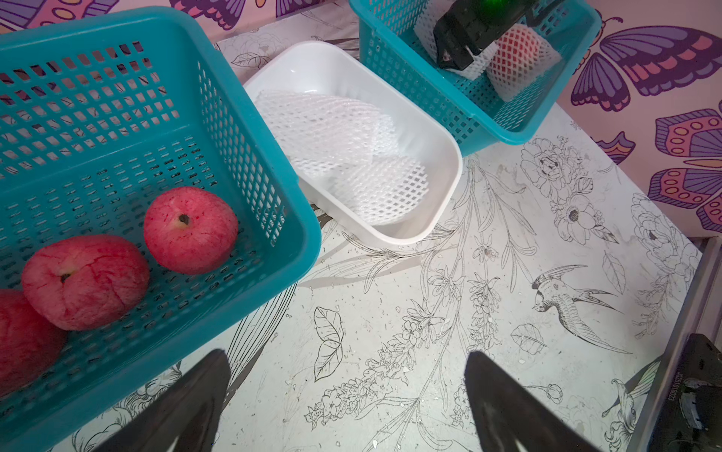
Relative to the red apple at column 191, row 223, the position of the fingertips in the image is lower.
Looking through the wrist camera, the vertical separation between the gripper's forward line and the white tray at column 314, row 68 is 106 millimeters up.
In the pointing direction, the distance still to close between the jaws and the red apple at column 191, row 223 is 122 millimeters.
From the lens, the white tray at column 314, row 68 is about 329 millimeters away.
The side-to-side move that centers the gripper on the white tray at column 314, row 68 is 45 millimeters left.
